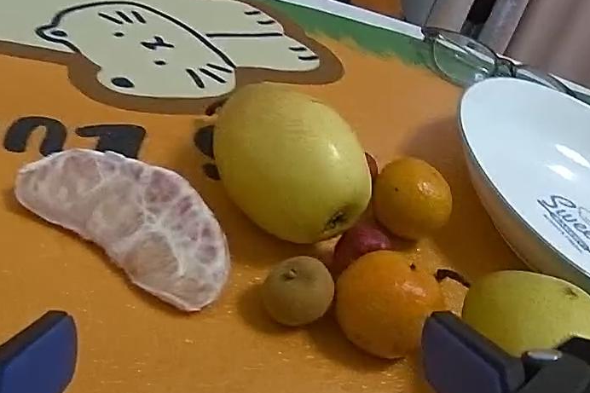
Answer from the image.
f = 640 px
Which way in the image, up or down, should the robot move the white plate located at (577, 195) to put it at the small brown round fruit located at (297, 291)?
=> down
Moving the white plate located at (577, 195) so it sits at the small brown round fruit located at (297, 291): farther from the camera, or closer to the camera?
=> closer
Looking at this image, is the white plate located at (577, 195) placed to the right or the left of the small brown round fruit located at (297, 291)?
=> right
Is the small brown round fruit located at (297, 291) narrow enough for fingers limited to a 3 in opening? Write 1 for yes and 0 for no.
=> 1
